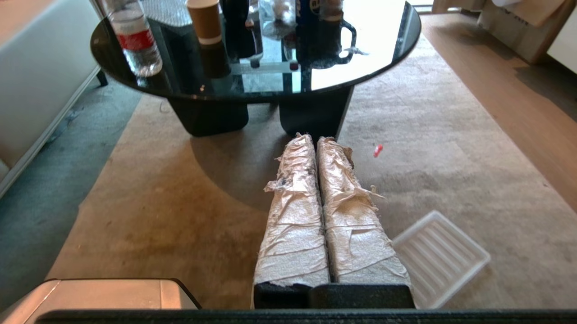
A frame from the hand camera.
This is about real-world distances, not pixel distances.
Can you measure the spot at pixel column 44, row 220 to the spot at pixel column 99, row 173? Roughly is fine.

22cm

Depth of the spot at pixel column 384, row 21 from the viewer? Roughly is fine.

84cm

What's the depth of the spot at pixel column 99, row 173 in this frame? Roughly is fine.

107cm

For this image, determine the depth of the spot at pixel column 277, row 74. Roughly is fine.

65cm

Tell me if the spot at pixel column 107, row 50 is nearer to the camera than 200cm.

yes

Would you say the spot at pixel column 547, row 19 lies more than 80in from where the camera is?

no

